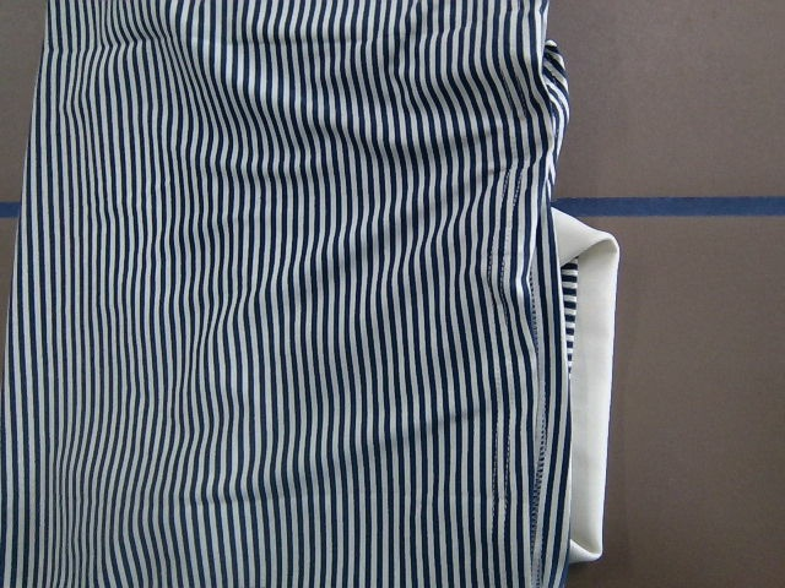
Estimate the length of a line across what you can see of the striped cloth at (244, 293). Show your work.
True size ≈ 31.7 cm
Edge pixels: (11, 293), (561, 293)
Size in the image = 561 − 11 = 550 px
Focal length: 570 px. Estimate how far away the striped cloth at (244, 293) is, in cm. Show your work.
Depth = focal length × true size / size in the image = 570 × 31.7 / 550 = 32.9 cm
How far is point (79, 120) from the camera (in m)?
0.333
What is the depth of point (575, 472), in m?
0.285
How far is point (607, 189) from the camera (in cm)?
29.7
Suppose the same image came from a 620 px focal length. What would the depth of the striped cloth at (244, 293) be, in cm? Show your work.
Depth = focal length × true size / size in the image = 620 × 31.7 / 550 = 35.7 cm
